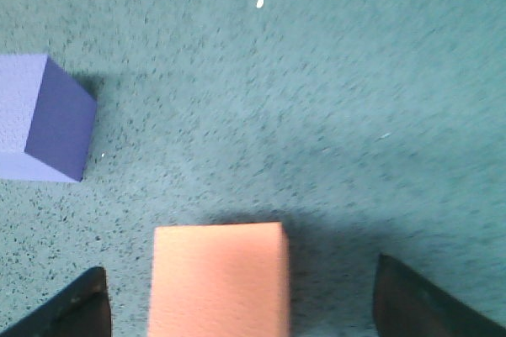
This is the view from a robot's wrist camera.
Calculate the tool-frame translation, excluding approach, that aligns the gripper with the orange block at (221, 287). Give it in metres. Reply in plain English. In the gripper frame, pointing the fingers straight at the orange block at (221, 287) calls for a shift of 0.009 metres to the left and 0.039 metres down.
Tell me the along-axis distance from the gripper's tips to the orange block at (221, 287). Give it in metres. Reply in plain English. The axial distance from the jaws to the orange block at (221, 287) is 0.058 metres.
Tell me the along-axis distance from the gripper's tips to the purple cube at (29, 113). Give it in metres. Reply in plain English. The axial distance from the jaws to the purple cube at (29, 113) is 0.127 metres.
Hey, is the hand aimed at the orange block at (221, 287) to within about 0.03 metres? No.
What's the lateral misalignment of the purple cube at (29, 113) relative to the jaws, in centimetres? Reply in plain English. Laterally, the purple cube at (29, 113) lies away from the gripper tips by 11.5 centimetres to the left.
